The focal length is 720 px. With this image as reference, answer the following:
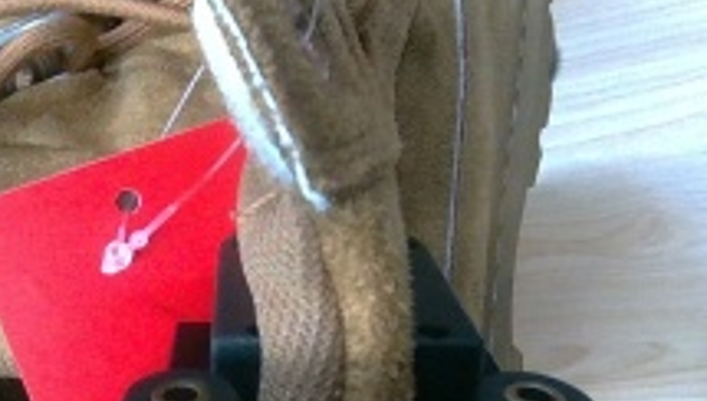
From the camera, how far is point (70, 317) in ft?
0.32

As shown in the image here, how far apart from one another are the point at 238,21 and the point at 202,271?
4.0 centimetres

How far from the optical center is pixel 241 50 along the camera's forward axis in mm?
81

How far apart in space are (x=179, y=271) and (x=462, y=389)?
1.82 inches

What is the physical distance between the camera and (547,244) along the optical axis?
40.6cm

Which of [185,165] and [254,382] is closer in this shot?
[254,382]

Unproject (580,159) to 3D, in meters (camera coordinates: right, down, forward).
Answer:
(0.120, -0.021, 0.412)

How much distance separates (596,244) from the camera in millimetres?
396

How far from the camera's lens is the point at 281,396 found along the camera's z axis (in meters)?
0.07

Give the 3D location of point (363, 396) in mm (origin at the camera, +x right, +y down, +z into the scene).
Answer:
(1, 21, 75)

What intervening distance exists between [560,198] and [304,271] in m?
0.35

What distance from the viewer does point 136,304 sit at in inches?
3.99

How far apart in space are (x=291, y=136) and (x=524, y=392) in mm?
37

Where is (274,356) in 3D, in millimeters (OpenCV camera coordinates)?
(-9, 17, 76)

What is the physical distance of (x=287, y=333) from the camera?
0.251 feet

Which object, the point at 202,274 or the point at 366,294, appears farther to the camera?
the point at 202,274

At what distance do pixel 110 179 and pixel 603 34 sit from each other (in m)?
0.37

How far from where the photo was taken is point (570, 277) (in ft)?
1.30

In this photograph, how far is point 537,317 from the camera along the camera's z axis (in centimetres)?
39.7

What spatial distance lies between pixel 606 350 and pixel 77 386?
332mm
